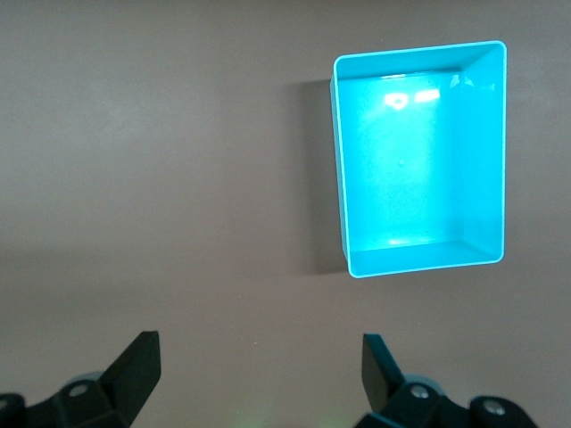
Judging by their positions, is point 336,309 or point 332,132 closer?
point 332,132

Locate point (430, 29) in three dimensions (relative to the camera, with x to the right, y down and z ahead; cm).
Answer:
(23.4, -30.5, 56.2)

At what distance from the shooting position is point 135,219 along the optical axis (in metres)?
0.602

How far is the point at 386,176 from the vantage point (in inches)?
23.70

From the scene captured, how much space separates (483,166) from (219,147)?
0.430 meters

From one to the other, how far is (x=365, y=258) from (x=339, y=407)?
32.0cm

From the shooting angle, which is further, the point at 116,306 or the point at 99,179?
the point at 116,306

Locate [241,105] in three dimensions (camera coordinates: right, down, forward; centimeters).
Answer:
(-7.7, -18.3, 57.4)

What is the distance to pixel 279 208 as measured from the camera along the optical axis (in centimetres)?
60.6

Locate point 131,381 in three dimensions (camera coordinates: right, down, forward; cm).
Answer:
(-5.5, 5.9, 12.1)

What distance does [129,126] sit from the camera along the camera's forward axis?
57.4 cm

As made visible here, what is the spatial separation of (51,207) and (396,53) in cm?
60.9

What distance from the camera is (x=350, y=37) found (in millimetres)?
561

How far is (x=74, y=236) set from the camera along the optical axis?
603 mm

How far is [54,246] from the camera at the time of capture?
605mm

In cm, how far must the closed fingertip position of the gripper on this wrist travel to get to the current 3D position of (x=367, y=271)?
39.9

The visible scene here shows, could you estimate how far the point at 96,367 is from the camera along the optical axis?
64.8 centimetres

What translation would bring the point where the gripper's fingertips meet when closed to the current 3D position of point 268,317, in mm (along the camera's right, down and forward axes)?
(-26, 131, 477)

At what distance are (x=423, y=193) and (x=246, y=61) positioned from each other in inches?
14.82

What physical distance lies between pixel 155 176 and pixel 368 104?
38.2 cm

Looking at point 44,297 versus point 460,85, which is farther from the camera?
point 44,297

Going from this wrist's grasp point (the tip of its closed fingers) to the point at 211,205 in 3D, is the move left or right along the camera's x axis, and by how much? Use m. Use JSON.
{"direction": "left", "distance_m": 0.123}

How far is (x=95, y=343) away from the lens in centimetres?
64.0

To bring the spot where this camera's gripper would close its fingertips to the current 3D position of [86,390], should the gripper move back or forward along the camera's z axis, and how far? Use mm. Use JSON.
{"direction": "back", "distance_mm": 58}

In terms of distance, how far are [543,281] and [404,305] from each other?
0.267 meters
